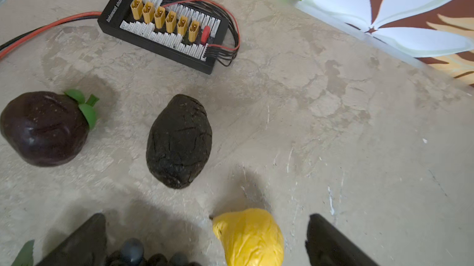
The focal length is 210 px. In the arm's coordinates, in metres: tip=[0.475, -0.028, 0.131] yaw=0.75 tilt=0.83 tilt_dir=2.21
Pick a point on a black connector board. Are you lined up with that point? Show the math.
Black connector board: pixel (164, 26)
Where the gripper would land, going straight down: (189, 210)
Gap right in the image ≈ -0.034 m
Gap up in the image ≈ 0.190 m
Image right, in the arm's axes = (cos(yaw), sin(yaw)) = (cos(0.75), sin(0.75)) = (0.732, 0.682)
Image up, in the arm's axes = (-sin(yaw), cos(yaw)) = (-0.682, 0.732)
Move = gap right × image right + gap up × image up = -0.034 × (0.732, 0.682) + 0.190 × (-0.682, 0.732) = (-0.154, 0.116) m
Target = tip + move = (0.475, -0.028) + (-0.154, 0.116) = (0.321, 0.088) m
Distance to move = √((-0.154)² + 0.116²) = 0.193 m
Lined up (within 0.02 m)? 0.193 ≥ 0.02, so no
